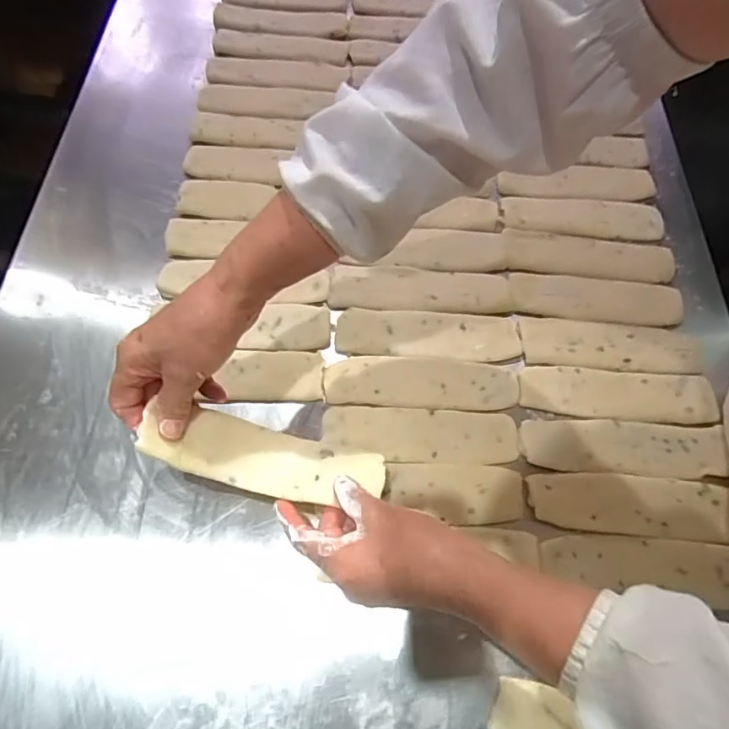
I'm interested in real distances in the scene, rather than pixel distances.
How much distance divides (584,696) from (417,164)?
0.300 m

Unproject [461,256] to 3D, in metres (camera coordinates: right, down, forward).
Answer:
(0.112, -0.125, 0.596)

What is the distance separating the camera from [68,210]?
59.1 cm

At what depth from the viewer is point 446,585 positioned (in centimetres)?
31.3

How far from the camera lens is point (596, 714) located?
0.859 feet

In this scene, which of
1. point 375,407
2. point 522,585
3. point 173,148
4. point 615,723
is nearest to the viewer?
point 615,723

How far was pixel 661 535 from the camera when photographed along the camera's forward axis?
0.462 m

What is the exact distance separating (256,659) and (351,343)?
29.6cm

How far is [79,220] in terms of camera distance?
0.594 meters

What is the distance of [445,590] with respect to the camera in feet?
1.029

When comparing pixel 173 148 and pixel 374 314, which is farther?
pixel 173 148

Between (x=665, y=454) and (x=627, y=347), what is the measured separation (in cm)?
11.6

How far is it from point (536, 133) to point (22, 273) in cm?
53.2

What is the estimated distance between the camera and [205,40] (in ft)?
2.566

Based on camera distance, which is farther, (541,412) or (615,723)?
(541,412)

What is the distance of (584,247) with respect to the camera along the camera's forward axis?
60.5cm

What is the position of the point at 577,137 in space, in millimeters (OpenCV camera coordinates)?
(120, -127, 291)

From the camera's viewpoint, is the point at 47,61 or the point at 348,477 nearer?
the point at 348,477

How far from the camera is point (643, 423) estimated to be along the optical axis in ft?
1.666

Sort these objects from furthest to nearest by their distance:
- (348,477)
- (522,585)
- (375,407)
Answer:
(375,407), (348,477), (522,585)

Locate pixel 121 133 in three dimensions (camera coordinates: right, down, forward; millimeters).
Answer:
(-314, -298, 670)

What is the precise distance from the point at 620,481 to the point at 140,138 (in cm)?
69.0
